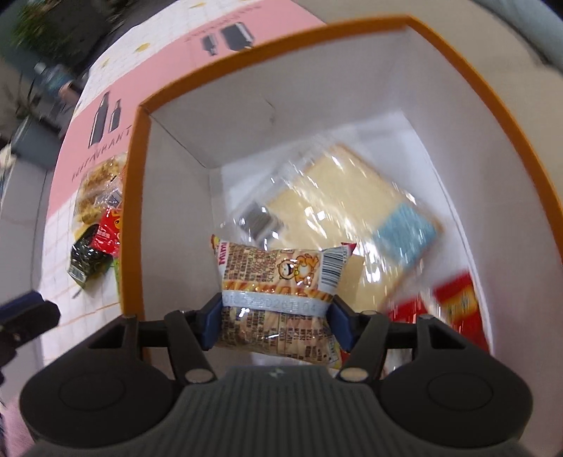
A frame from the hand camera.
**What's nearer the camera in this picture, the red packet located at <457, 301> or the Mimi snack packet located at <281, 282>?**
The Mimi snack packet.

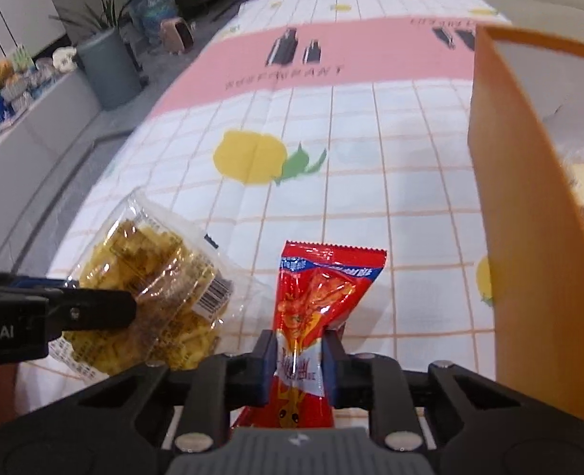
**What's nearer the camera in this picture, the grey bin located at <110, 70> or pixel <201, 265>?**
Pixel <201, 265>.

